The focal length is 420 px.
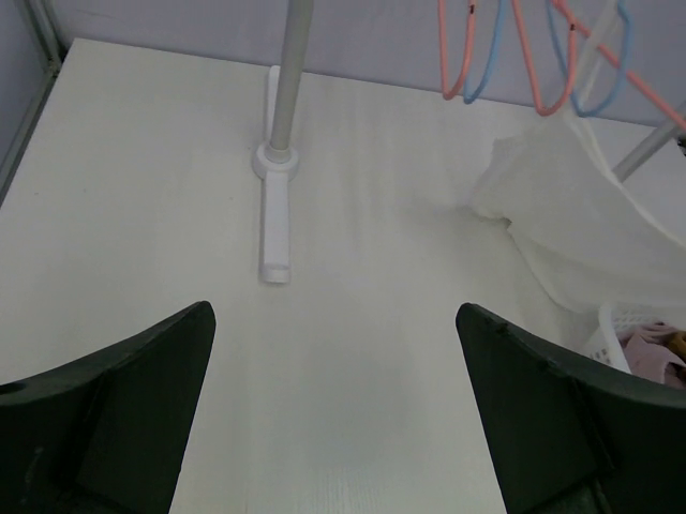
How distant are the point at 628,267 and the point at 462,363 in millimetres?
204

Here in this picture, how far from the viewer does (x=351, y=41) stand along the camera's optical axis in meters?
0.651

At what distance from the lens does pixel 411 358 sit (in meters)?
0.476

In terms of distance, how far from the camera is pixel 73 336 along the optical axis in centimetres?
41.1

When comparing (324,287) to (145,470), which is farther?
(324,287)

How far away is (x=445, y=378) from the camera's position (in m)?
0.473

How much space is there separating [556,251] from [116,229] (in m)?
0.529

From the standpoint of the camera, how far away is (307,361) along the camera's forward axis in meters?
0.449

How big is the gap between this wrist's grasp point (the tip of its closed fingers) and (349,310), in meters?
0.343

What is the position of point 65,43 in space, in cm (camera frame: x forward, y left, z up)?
(61.7, 41.6, 32.5)

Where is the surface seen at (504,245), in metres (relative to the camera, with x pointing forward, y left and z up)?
(0.593, -0.227, 0.022)

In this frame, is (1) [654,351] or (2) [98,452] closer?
(2) [98,452]

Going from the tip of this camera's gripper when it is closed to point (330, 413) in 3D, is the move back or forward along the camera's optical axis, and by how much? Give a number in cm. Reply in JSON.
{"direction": "forward", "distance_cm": 27.7}

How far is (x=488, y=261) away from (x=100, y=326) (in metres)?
0.475

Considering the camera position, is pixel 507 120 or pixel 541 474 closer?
pixel 541 474

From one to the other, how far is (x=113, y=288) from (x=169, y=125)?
25.1cm

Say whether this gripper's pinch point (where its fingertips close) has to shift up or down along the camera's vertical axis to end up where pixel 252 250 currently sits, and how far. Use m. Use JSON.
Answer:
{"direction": "up", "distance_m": 0.032}

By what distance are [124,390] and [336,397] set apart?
36.9cm

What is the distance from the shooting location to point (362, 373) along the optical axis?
0.455m

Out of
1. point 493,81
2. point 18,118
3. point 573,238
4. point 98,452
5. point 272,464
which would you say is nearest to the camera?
point 98,452

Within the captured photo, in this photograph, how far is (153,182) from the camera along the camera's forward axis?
52.0 centimetres

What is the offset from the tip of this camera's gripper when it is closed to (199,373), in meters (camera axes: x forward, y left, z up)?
(-0.014, 0.045, -0.017)

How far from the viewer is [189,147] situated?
56.0cm

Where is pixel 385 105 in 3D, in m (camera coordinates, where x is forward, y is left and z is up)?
(0.692, -0.068, 0.258)

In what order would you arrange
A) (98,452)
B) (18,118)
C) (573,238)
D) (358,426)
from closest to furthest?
1. (98,452)
2. (358,426)
3. (573,238)
4. (18,118)

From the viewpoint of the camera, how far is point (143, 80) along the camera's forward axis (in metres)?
0.603

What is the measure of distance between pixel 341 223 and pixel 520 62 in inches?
17.51
